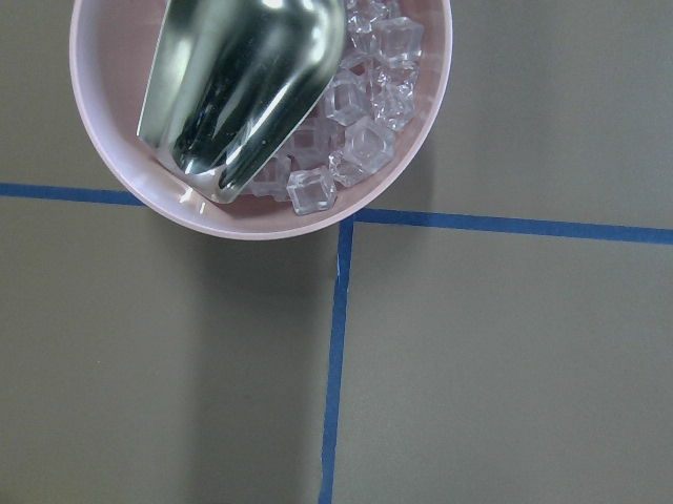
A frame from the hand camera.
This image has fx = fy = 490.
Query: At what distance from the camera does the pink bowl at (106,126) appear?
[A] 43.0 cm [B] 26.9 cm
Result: B
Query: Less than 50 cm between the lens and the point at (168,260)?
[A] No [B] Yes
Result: B
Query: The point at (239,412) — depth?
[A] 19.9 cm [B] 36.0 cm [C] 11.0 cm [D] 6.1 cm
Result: B
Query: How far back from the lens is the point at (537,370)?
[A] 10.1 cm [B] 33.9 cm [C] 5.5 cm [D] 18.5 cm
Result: B
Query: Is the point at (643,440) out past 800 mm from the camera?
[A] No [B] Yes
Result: A
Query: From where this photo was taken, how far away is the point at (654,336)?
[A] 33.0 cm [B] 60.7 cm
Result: A
